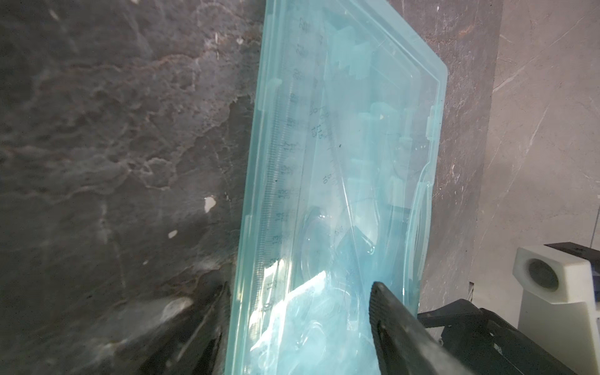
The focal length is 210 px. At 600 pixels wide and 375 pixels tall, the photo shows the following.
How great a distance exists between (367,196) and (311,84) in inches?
3.56

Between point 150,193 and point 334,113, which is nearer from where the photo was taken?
point 150,193

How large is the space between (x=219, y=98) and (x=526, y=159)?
0.68 m

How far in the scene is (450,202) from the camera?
13.04 inches

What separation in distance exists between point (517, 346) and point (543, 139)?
50.6 cm

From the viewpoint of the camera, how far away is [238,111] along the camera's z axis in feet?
0.29

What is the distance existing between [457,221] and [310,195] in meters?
0.39

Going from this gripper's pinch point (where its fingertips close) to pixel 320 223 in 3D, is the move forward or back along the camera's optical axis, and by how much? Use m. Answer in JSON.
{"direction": "forward", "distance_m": 0.033}

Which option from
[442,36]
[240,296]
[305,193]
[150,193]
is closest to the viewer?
[150,193]

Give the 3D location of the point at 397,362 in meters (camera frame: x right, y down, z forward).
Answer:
(0.033, 0.059, 0.071)

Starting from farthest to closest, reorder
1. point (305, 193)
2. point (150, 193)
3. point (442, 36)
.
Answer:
point (442, 36), point (305, 193), point (150, 193)

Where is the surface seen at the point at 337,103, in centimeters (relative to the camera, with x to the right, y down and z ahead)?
(2.3, -4.3, 12.5)

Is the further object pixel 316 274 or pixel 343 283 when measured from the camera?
pixel 343 283

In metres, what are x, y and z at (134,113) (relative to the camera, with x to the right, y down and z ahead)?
(-0.052, -0.019, 0.066)

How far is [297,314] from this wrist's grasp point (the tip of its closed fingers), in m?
0.04

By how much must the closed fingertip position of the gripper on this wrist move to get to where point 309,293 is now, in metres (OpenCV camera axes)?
(0.006, 0.016, 0.035)

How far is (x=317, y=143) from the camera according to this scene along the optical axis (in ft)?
0.39

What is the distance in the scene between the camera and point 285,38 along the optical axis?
0.10m

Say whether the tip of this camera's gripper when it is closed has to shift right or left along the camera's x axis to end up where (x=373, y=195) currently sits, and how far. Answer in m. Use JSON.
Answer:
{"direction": "right", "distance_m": 0.059}

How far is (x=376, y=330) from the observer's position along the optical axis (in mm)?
87

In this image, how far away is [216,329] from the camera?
81 mm

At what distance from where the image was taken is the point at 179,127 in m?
0.07

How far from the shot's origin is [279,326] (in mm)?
116

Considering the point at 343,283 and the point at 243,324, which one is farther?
the point at 343,283

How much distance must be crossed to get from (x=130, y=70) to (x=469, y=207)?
552mm

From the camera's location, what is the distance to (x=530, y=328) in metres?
0.17

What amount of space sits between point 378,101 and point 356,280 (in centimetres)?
12.9
